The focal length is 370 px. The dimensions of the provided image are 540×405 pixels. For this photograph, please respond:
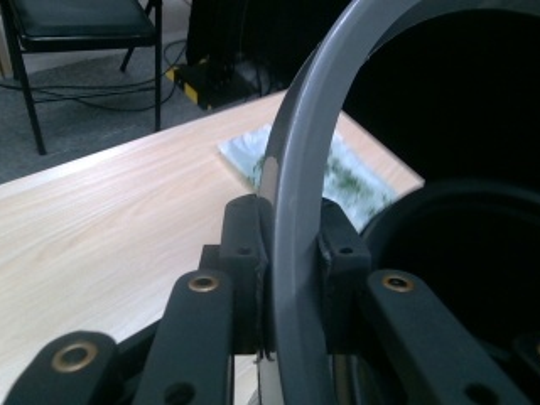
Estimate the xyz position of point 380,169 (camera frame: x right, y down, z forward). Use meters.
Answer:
(0.189, -0.057, 0.643)

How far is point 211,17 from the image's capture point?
1489 mm

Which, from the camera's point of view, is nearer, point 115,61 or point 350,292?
point 350,292

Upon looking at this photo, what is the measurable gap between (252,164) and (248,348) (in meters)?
0.473

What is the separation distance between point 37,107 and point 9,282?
124.0 centimetres

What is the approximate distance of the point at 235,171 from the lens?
54.0cm

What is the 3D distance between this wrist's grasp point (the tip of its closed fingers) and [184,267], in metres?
0.330

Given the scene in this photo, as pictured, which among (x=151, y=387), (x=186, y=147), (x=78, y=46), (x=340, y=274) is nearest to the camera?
(x=151, y=387)

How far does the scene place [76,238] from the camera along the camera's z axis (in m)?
0.399

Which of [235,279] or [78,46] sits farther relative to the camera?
[78,46]

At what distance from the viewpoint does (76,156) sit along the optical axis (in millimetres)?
1248

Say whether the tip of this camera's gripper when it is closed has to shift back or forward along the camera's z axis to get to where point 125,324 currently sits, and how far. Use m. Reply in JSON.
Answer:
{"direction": "forward", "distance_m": 0.248}

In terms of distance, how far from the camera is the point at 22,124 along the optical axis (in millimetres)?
1257

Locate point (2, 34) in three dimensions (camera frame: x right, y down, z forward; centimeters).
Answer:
(-96.5, -60.7, 124.8)

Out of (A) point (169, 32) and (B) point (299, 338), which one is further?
(A) point (169, 32)

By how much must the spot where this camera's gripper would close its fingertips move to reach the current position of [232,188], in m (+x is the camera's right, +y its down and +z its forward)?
(-0.057, -0.028, 0.404)

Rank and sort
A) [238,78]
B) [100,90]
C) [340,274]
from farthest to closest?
[238,78]
[100,90]
[340,274]

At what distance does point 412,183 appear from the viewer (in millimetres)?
648

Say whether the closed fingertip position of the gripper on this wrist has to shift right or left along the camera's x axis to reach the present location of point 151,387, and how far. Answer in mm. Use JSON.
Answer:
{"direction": "left", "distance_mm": 18}

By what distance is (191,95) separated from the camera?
1.617m

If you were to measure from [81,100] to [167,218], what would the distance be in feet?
4.025

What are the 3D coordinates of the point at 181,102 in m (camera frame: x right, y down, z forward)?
(-0.398, -0.449, 1.614)

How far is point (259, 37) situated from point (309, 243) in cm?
173.0

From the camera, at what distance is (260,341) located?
81 mm

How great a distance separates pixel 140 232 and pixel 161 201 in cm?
5.3

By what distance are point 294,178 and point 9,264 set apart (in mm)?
394

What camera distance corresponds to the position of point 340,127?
68.4 cm
